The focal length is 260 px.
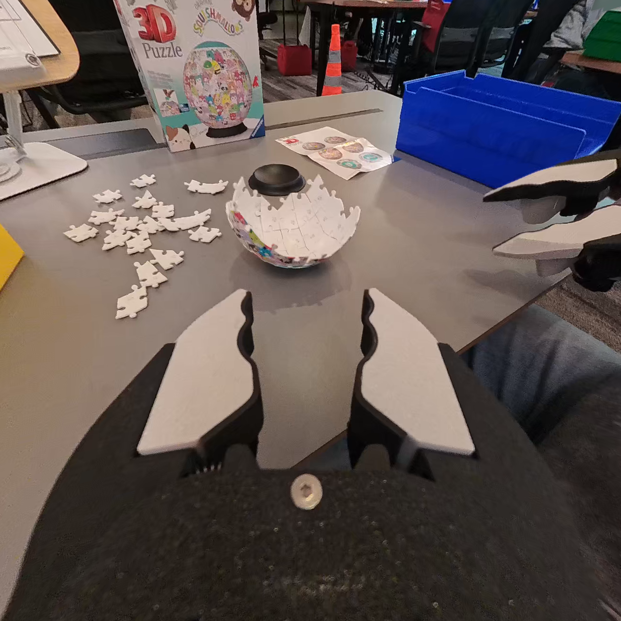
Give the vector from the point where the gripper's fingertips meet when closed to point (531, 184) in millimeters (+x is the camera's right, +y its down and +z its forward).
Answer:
(207, -107, 99)

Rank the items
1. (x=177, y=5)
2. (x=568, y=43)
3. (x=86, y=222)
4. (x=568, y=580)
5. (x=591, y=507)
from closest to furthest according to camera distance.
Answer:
(x=568, y=580) → (x=591, y=507) → (x=86, y=222) → (x=177, y=5) → (x=568, y=43)

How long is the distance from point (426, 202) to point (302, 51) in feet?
15.14

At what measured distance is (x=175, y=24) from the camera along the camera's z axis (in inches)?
14.63

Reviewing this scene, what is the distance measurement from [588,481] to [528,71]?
240.8 centimetres

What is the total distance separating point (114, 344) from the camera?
0.23 m

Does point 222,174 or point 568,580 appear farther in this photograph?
point 222,174

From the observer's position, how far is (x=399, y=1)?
2.20 m

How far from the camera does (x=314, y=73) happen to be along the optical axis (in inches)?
151.20

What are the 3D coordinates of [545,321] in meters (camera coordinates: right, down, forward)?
(0.331, 0.016, 0.367)

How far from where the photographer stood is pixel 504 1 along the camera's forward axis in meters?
2.30

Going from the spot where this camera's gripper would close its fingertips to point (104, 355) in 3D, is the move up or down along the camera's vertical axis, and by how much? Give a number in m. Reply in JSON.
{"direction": "down", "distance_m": 0.049}

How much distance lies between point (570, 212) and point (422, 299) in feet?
0.54

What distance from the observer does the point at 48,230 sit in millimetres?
323

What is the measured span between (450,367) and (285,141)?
585 millimetres

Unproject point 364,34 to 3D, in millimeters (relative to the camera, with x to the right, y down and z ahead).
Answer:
(884, -4508, 4250)

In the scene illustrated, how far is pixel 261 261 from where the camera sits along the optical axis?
30.5 cm

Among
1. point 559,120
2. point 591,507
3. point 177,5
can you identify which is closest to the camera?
point 591,507

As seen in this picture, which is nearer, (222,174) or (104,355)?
(104,355)

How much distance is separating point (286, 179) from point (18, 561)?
0.45 meters

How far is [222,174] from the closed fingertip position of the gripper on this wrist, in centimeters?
38.9

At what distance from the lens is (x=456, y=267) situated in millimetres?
311

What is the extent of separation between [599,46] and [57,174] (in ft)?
6.37

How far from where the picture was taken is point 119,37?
50.73 inches

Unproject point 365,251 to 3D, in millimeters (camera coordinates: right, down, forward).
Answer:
(68, -73, 322)

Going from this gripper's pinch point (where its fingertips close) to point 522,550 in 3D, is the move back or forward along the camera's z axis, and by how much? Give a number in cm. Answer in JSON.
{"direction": "back", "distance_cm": 9.8}

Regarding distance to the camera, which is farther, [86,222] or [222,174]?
[222,174]
